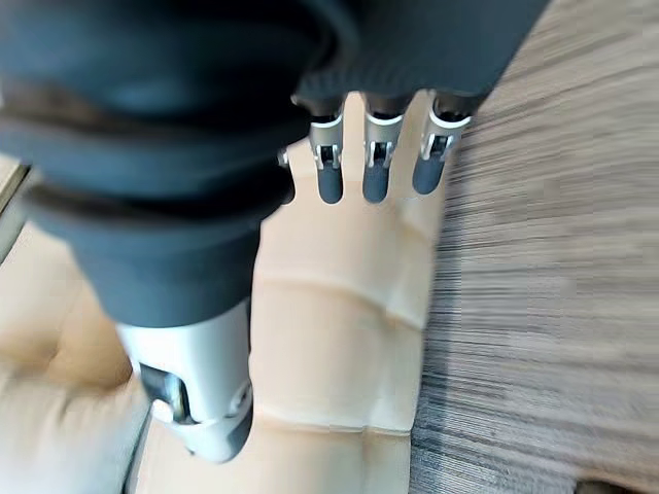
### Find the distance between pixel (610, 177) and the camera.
It's 582 mm away.

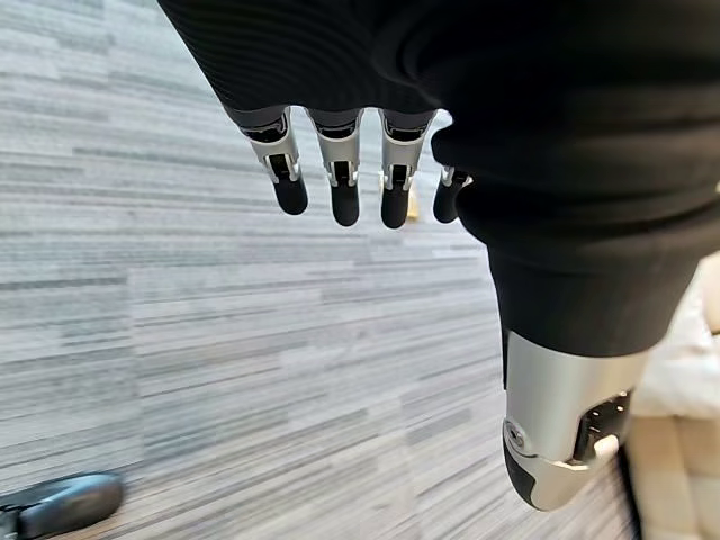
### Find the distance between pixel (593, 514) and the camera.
It's 1070 mm away.

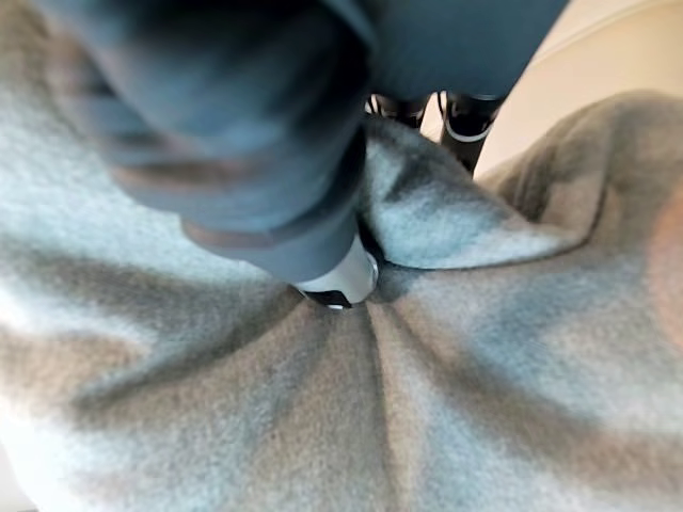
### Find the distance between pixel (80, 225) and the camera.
It's 82 mm away.

